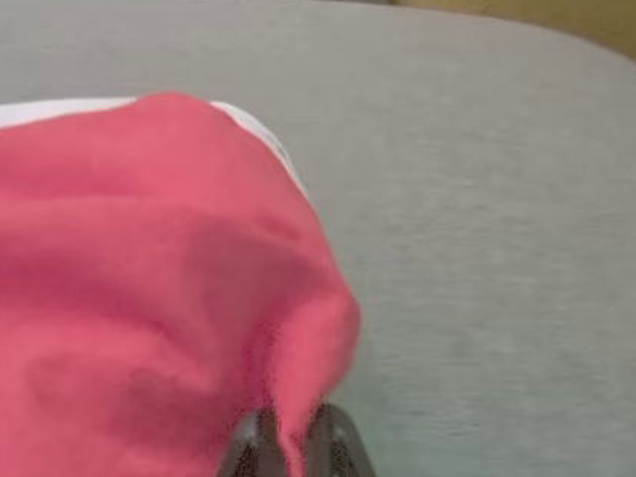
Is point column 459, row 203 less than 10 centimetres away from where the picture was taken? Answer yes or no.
no
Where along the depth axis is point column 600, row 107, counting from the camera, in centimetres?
32 centimetres
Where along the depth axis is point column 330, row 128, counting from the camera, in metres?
0.27 metres
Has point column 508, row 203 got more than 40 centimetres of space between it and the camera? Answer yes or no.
no
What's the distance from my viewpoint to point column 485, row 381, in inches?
8 inches
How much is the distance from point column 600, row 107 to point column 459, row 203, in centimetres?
11 centimetres
